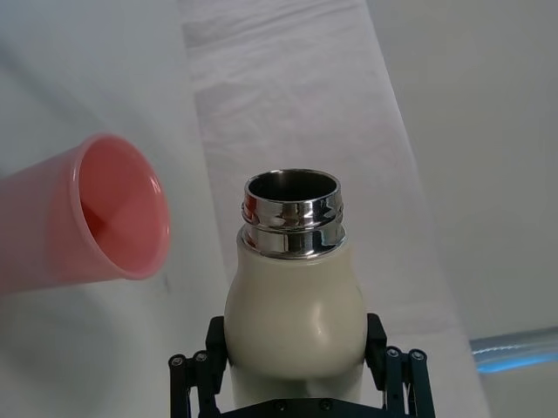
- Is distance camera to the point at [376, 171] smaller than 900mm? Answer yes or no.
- Yes
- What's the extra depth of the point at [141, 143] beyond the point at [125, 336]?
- Roughly 91mm
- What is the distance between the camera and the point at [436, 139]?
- Roughly 781mm
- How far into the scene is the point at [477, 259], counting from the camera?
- Roughly 718mm
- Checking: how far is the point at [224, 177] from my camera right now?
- Roughly 572mm
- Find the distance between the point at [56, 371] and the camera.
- Roughly 191mm
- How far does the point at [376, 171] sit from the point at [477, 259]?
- Roughly 365mm
